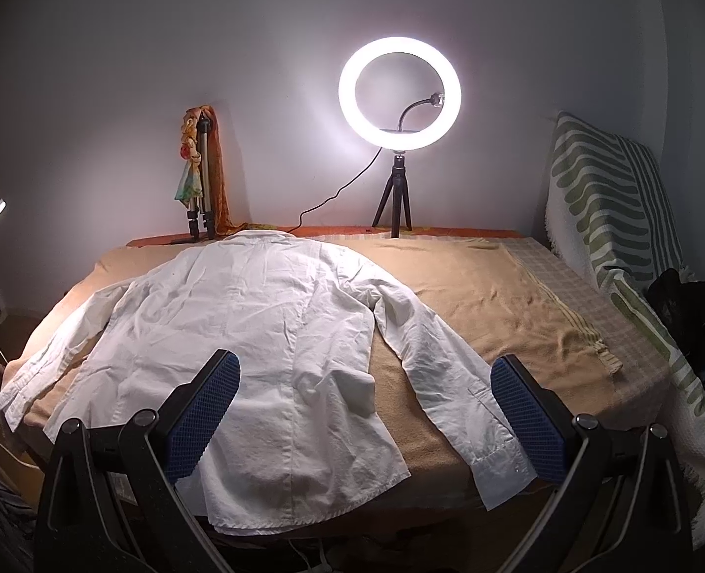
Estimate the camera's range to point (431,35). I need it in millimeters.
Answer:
534 millimeters.
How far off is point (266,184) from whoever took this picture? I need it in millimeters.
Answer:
721 millimeters.
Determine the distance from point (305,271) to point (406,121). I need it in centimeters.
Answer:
40.1 centimeters.
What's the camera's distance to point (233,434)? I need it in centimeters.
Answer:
25.6 centimeters.
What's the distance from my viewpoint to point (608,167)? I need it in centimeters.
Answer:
59.5 centimeters.
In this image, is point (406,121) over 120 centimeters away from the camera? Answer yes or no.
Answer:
No.
